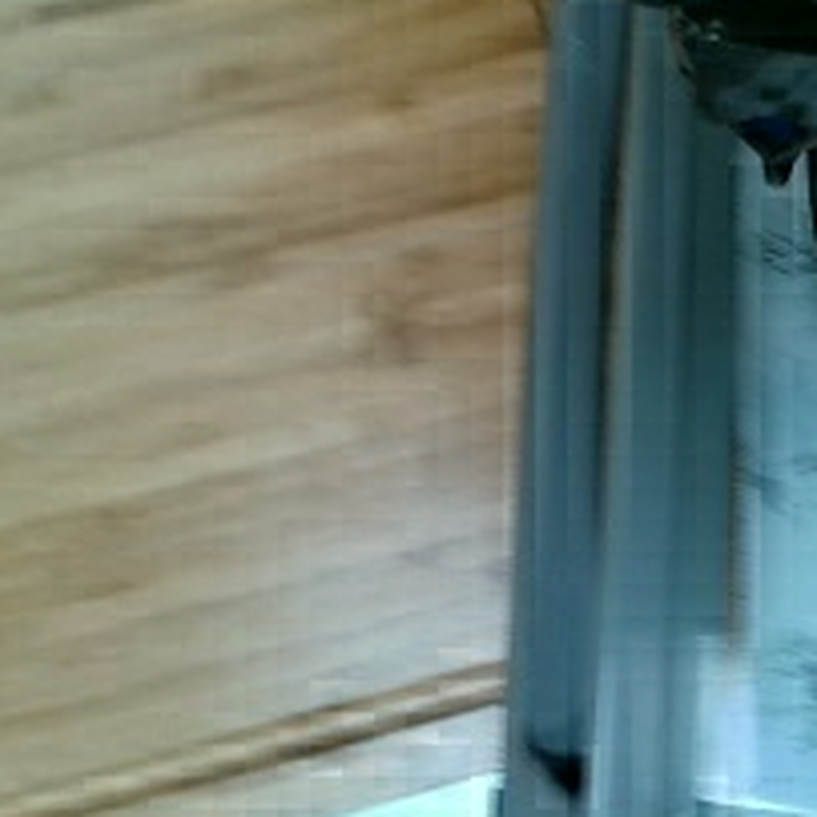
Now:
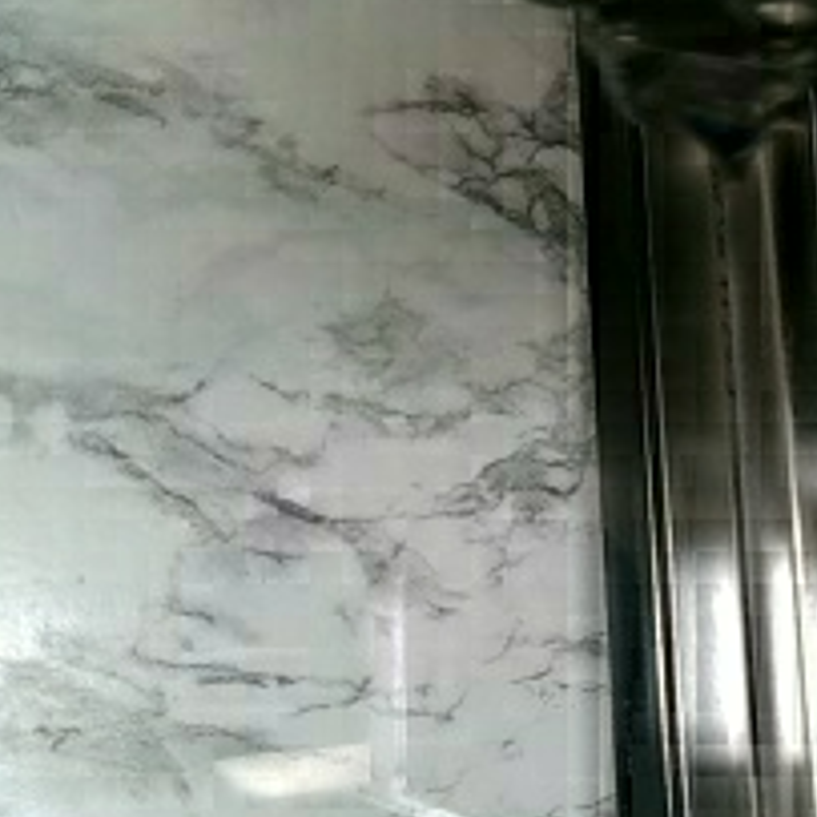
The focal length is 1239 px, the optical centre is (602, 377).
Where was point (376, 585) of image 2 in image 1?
out of view
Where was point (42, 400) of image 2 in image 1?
out of view
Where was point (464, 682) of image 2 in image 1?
out of view
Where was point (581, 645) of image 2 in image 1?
out of view
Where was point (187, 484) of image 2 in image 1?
out of view
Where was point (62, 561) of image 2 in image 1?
out of view
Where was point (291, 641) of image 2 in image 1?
out of view
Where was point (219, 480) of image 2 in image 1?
out of view
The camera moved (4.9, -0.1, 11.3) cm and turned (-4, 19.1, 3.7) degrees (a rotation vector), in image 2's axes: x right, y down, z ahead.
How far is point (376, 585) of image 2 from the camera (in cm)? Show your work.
Match in image 1: out of view, so can't triangulate
Estimated depth ≈ 21.8 cm
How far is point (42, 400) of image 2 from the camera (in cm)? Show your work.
Match in image 1: out of view, so can't triangulate
Estimated depth ≈ 20.4 cm
